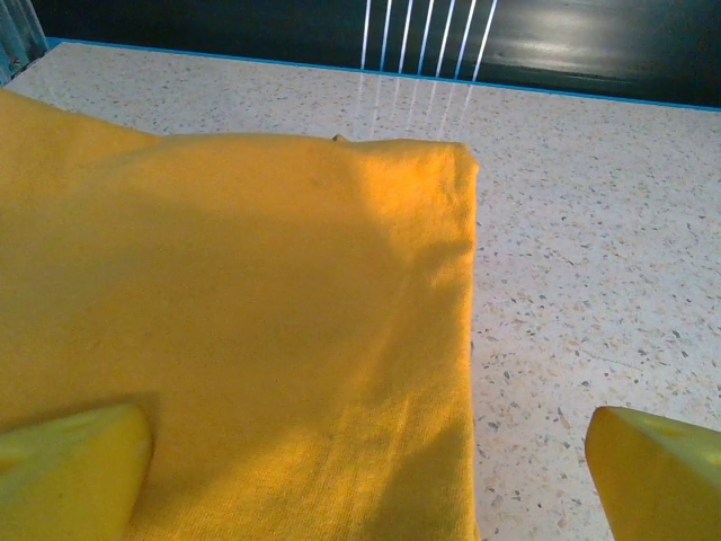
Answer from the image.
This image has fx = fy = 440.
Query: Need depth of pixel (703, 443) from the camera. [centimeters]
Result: 7.3 centimeters.
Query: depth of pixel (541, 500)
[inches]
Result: 6.3 inches.
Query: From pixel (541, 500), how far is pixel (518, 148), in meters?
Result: 0.250 meters.
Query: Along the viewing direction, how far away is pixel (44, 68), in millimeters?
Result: 349 millimeters.
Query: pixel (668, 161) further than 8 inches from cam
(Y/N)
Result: Y.
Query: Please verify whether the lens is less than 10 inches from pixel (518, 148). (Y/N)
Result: N.
